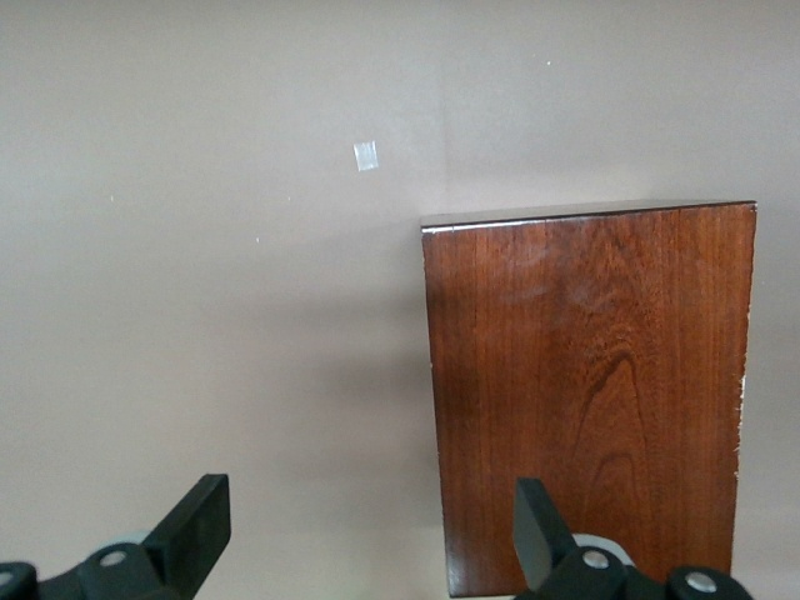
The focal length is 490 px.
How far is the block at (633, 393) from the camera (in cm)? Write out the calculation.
Physical size ~ 25.2 cm
Endpoints: (436, 408), (742, 385)
Size in pixels = sqrt((742 - 436)**2 + (408 - 385)**2) = 307 px
Distance = focal length * physical size / size in pixels = 490 * 25.2 / 307 = 40.2 cm
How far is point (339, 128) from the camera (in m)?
0.557
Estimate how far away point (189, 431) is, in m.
0.642
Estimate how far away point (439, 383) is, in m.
0.399
